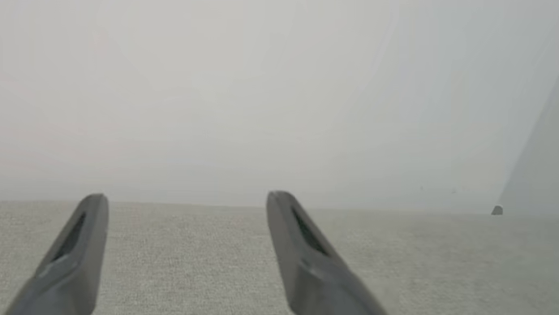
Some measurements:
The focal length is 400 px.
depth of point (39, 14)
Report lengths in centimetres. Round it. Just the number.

40

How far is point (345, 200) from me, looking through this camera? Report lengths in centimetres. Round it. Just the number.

68

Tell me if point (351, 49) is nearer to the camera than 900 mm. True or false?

true

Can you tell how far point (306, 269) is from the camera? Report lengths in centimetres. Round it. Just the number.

8

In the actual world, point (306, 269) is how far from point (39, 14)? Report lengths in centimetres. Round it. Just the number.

46

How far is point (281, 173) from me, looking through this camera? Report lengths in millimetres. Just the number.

619

